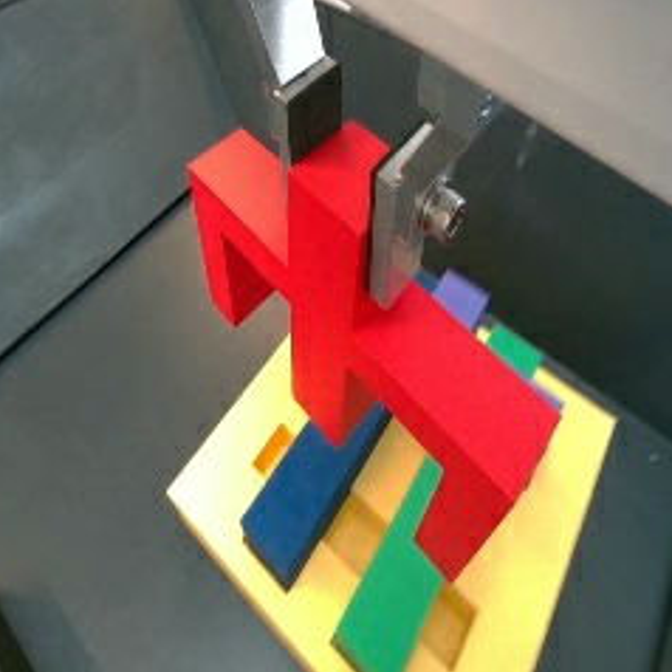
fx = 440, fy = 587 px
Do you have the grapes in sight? nope
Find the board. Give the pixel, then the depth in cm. x=523, y=552, 28.3 cm
